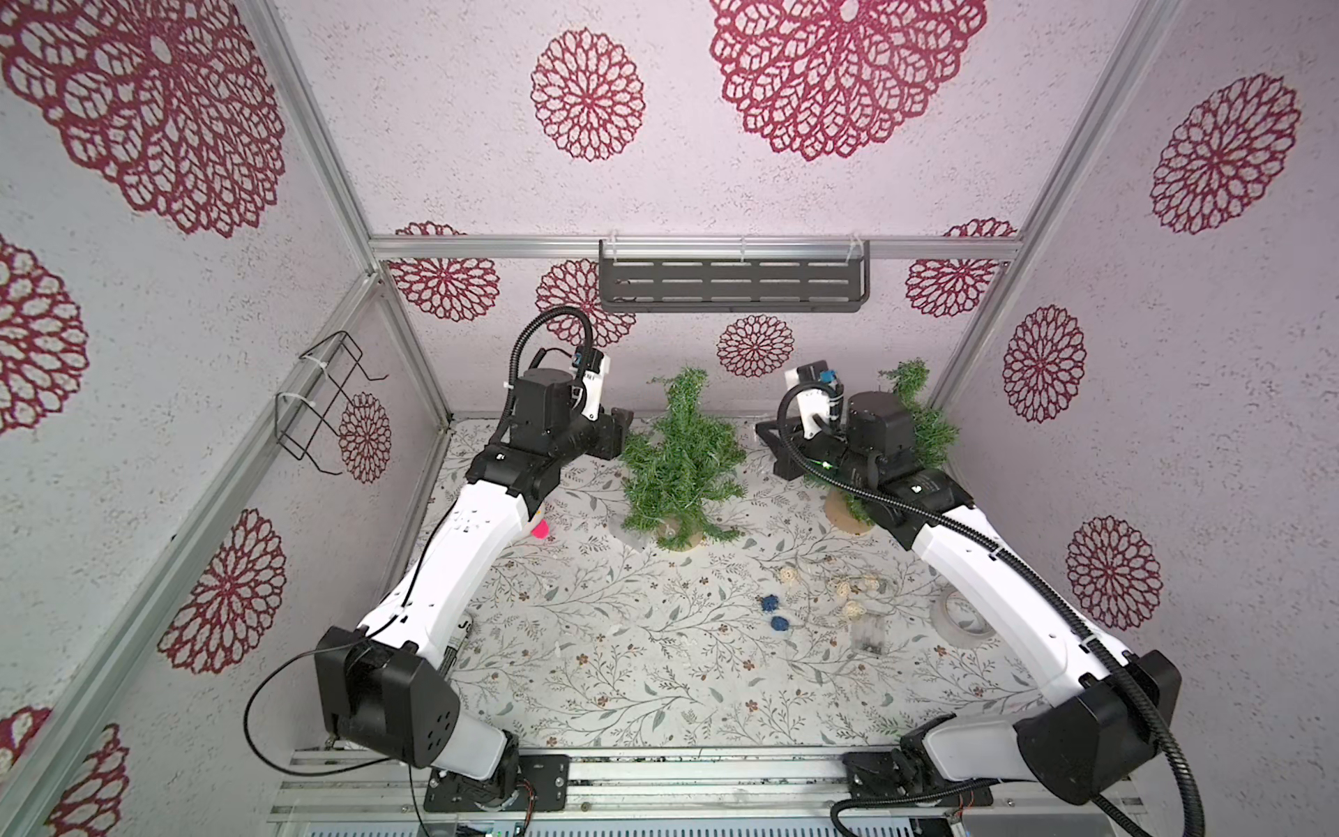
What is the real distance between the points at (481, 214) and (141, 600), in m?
0.727
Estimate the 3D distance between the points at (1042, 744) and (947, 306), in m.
0.878
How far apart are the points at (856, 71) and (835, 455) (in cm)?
58.4
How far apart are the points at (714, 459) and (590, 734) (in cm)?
46.8
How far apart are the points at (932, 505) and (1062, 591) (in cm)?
56.6
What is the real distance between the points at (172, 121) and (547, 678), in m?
0.865
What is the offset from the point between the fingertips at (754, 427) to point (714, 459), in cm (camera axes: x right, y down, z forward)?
-5.0, 4.6, 8.4
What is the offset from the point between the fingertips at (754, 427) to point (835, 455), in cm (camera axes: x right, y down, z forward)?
7.9, 4.2, -11.7
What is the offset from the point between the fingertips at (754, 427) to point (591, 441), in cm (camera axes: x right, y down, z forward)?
-22.6, 2.4, -5.9
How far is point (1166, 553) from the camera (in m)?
0.707
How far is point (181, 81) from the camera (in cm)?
60.0
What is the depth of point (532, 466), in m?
0.552
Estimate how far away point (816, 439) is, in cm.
65.6
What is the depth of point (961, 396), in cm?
120.1
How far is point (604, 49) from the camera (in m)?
0.737
